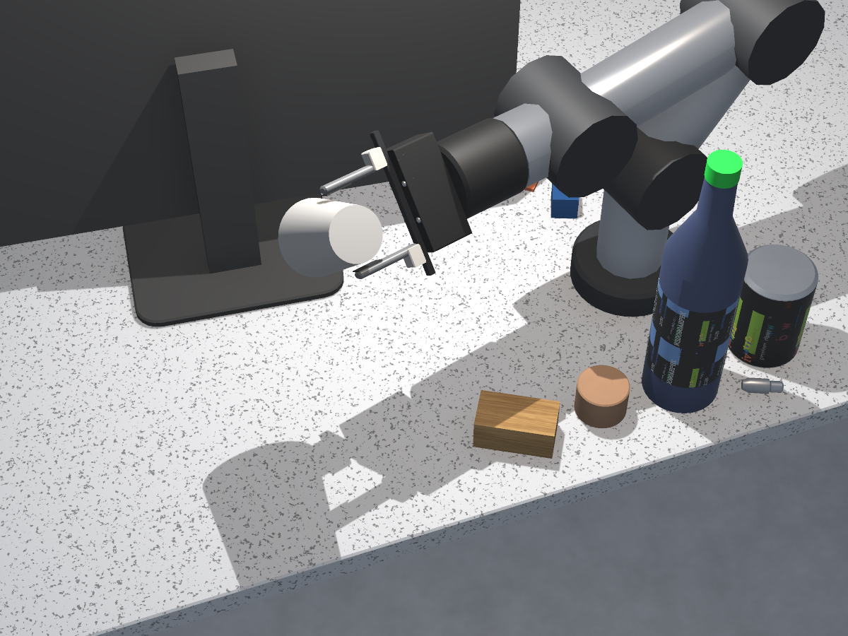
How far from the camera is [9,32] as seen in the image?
4.382 feet

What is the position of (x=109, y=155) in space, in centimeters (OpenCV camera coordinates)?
(-30.7, -15.9, 146.7)

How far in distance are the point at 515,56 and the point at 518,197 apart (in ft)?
0.713

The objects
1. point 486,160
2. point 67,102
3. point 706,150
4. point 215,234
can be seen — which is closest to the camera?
point 486,160

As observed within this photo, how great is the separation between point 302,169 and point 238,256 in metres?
0.118

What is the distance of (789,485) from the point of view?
2.537m

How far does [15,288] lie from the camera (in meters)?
1.585

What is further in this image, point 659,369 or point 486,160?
point 659,369

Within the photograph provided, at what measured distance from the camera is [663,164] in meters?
1.408

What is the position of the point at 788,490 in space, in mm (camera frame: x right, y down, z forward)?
(613, 290, 2530)

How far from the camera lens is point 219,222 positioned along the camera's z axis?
1.533 m

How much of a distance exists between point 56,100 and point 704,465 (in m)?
1.493

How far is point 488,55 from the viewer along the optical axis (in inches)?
58.55

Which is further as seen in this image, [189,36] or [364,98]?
[364,98]

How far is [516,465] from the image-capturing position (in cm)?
143.5

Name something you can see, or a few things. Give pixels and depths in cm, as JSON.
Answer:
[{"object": "cup", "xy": [328, 236], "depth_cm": 123.4}, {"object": "bottle", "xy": [697, 296], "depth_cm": 134.7}]

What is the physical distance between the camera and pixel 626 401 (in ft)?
4.756

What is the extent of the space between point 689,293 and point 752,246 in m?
0.303
